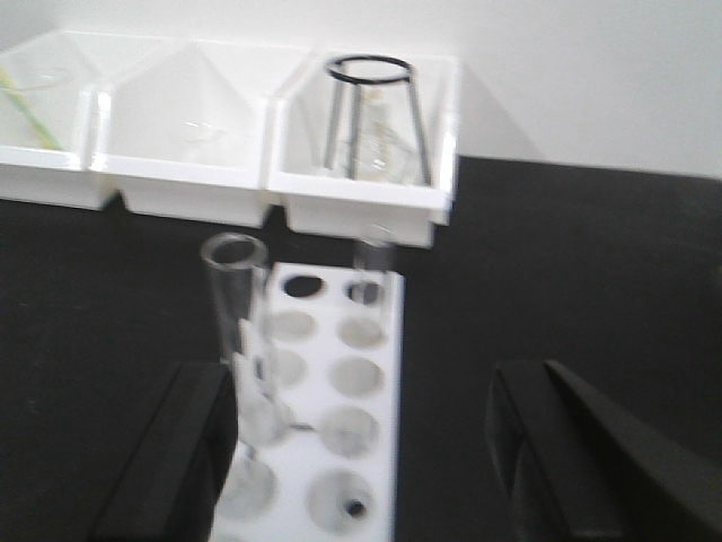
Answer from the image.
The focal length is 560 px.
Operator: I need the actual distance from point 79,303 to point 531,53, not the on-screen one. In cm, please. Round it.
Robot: ~50 centimetres
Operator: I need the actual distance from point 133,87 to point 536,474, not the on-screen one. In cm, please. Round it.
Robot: ~54 centimetres
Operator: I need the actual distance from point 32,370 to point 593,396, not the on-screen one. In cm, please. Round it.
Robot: ~38 centimetres
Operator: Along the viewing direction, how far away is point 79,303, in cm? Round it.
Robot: ~43 centimetres
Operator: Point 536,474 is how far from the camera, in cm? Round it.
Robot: ~8 centimetres
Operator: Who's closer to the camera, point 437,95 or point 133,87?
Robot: Point 133,87
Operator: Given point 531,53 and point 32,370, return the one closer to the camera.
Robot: Point 32,370
